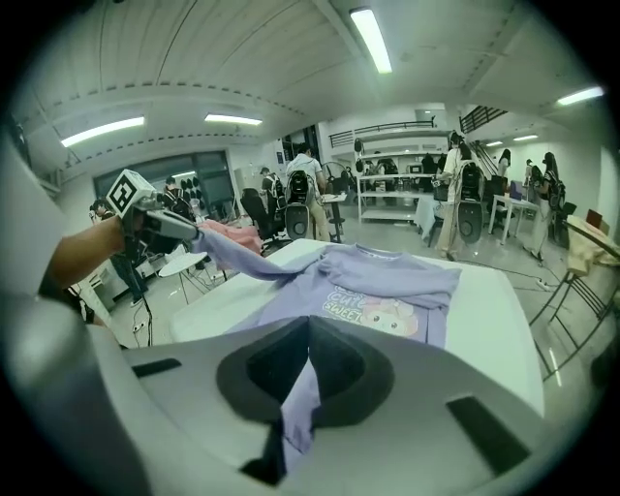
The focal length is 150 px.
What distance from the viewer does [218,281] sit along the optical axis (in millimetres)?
1880

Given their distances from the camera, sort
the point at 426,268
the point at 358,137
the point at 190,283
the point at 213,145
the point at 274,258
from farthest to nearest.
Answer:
the point at 213,145 → the point at 358,137 → the point at 190,283 → the point at 274,258 → the point at 426,268

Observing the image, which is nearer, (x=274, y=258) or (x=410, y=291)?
(x=410, y=291)

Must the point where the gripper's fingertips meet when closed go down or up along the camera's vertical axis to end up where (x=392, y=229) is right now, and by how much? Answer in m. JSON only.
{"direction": "up", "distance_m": 0.401}

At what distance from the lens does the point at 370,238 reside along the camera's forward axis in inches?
94.60

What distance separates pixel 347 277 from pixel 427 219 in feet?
6.763

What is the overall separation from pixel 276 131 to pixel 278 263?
4.720 m

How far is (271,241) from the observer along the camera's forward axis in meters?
2.579

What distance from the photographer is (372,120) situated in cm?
597.3

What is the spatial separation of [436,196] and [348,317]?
2447 mm

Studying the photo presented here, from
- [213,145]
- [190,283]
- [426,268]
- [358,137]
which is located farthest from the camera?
[213,145]

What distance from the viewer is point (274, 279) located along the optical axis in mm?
380

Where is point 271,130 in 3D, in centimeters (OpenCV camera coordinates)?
(-106.4, -336.2, 349.1)

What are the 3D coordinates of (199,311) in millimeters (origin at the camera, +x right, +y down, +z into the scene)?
(-306, 180, 334)

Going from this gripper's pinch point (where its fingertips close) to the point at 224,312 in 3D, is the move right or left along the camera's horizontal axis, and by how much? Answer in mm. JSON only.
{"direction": "left", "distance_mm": 209}

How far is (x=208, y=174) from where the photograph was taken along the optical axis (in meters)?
3.431

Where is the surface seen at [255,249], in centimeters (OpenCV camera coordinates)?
(-62.9, 2.7, 166.6)

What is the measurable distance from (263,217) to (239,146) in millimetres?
3409

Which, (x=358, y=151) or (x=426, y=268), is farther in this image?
(x=358, y=151)

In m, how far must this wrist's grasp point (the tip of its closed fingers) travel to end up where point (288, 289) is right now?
0.260

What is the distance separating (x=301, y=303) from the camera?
323mm

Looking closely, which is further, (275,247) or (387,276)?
(275,247)

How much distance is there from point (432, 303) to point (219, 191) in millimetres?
4883

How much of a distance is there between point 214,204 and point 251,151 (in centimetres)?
208.4

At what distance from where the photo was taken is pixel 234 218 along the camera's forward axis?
13.893 ft

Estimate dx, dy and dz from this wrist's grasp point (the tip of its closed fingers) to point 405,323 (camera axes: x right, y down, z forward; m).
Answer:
(0.182, 0.085, 0.113)

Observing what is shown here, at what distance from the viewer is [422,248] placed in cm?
180.8
